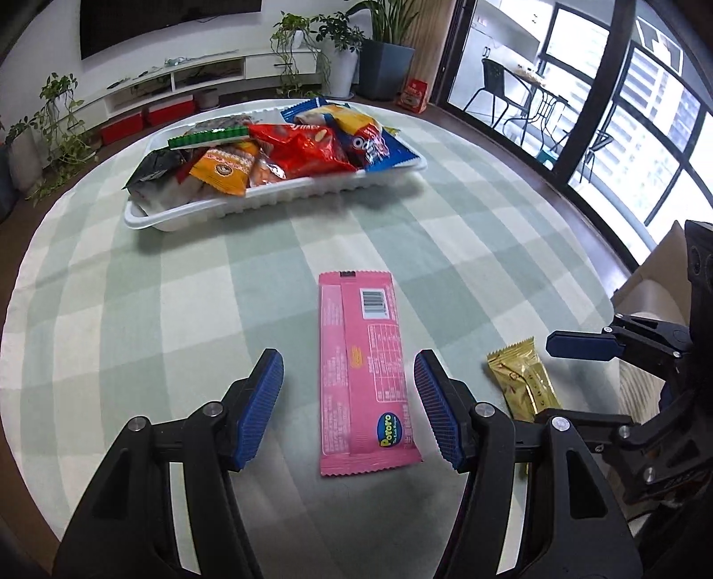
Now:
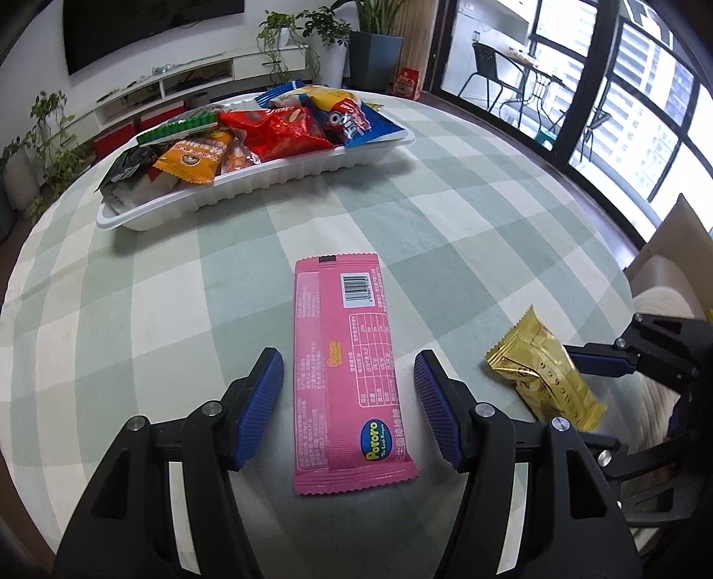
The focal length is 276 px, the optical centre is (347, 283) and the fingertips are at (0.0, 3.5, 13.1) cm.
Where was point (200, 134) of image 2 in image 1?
[230, 144]
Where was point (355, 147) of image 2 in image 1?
[374, 171]
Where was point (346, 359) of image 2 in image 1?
[366, 362]
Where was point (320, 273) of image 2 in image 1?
[342, 286]
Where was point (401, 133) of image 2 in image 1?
[415, 160]
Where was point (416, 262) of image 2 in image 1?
[423, 282]
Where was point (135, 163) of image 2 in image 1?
[166, 166]
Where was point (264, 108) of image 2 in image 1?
[289, 122]
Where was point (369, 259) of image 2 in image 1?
[384, 277]
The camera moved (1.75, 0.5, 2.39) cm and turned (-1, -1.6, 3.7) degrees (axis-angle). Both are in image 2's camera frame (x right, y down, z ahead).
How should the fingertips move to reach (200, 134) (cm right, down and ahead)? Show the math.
Same point in image 1: (230, 144)
Lens distortion: too large to triangulate
Estimated depth ≈ 17.6 cm
Right of the camera ≈ -12.0 cm
Down from the camera ≈ -12.1 cm
Offset = (right, down, depth) − fingertips = (-12.0, -12.1, 17.6) − (0.0, 3.5, 13.1) = (-12.0, -15.6, 4.5) cm
Between the fingers? no
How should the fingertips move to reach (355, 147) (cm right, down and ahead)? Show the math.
Same point in image 1: (374, 171)
Lens distortion: small
With the camera's turn undone = (374, 171) rotated by (1, 1.6, -3.7) degrees = (375, 163)
Disparity in x = 375 − 355 = 20 px
Pixels from centre = 375 − 347 = 28 px
Depth = (focal length × move right − pixels from centre × move ahead) / disparity = (276 × 1.75 − 28 × 2.39) / 20 = (483 − 66.92) / 20 = 416.08 / 20 = 20.8 cm
Right of the camera ≈ 0.6 cm
Down from the camera ≈ -11.2 cm
Offset = (right, down, depth) − fingertips = (0.6, -11.2, 20.8) − (0.0, 3.5, 13.1) = (0.6, -14.7, 7.7) cm
Between the fingers? no
